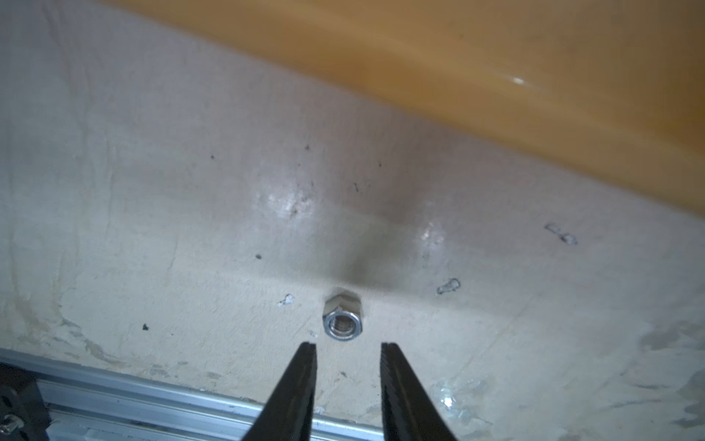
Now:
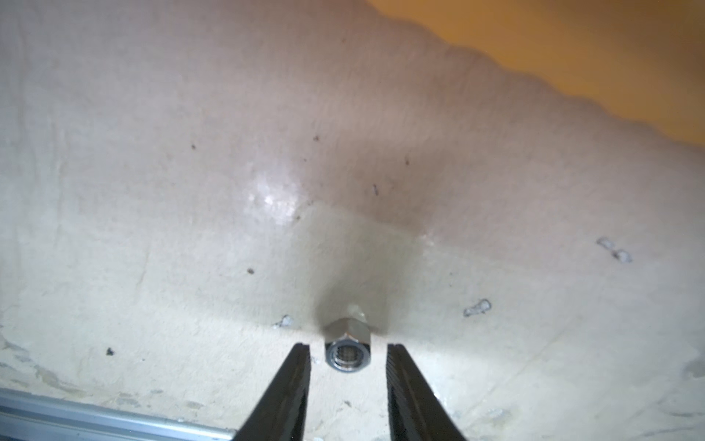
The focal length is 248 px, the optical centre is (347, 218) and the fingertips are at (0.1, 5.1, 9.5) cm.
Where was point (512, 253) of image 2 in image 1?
[473, 237]
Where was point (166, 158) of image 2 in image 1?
[191, 166]
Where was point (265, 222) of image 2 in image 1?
[269, 215]
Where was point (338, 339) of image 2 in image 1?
[333, 313]
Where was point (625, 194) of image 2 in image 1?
[563, 187]
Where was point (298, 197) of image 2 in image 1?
[295, 195]
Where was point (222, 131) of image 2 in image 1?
[234, 144]
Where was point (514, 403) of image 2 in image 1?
[490, 374]
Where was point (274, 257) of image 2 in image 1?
[277, 245]
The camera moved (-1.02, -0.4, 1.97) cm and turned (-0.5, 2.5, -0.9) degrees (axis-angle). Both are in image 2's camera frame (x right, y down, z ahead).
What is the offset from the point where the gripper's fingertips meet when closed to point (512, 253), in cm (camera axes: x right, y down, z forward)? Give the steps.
Same point in image 1: (473, 237)
Lens distortion: small
Without the rotation = (473, 237) rotated by (0.5, -2.5, 0.9) degrees = (459, 236)
Shift in x = 459 − 512 = -53 px
Pixels from centre = 459 − 347 = 112 px
Depth = (focal length × move right − pixels from centre × move ahead) / shift = (248 × (-1.02) − 112 × 1.97) / (-53) = (-252.96 − 220.64) / (-53) = -473.6 / (-53) = 8.9 cm
Right of the camera = (x − centre x) × depth / focal length = (512 − 347) × 8.9 / 248 = 5.9 cm
Down from the camera = (y − centre y) × depth / focal length = (253 − 218) × 8.9 / 248 = 1.3 cm
From the fingertips = (right, down, depth) − fingertips = (5.9, 1.3, 8.9) − (0.1, 5.1, 9.5) = (5.8, -3.8, -0.6) cm
Would closing now pinch that exact spot? no
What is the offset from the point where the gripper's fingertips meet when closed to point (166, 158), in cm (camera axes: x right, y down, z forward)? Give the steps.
Same point in image 1: (191, 166)
Lens distortion: small
Without the rotation = (191, 166) rotated by (0.5, -2.5, 0.9) degrees = (176, 160)
Shift in x = 176 − 166 = 10 px
Pixels from centre = 176 − 347 = -171 px
Depth = (focal length × move right − pixels from centre × move ahead) / shift = (248 × (-1.02) − (-171) × 1.97) / 10 = (-252.96 − (-336.87)) / 10 = 83.91 / 10 = 8.4 cm
Right of the camera = (x − centre x) × depth / focal length = (166 − 347) × 8.4 / 248 = -6.1 cm
Down from the camera = (y − centre y) × depth / focal length = (158 − 218) × 8.4 / 248 = -2.0 cm
From the fingertips = (right, down, depth) − fingertips = (-6.1, -2.0, 8.4) − (0.1, 5.1, 9.5) = (-6.2, -7.1, -1.1) cm
Would closing now pinch that exact spot? no
